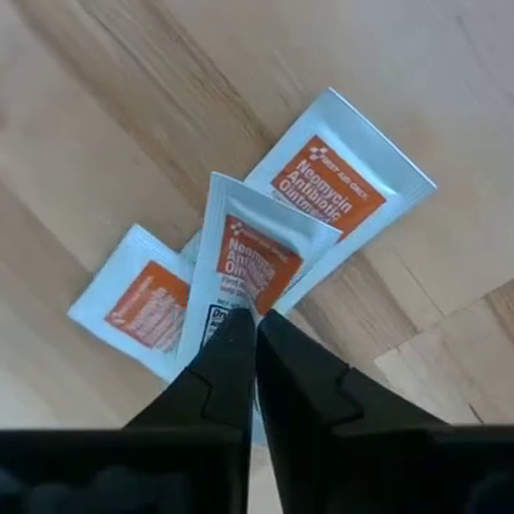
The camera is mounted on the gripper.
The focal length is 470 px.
To grasp the orange label seen at (317, 183), the gripper must open about 0.014 m.
Judging from the image, the orange label seen at (317, 183) is about 0.022 m long.
Seen from the camera, the orange-red label seen at (257, 261) lies at a depth of 0.112 m.
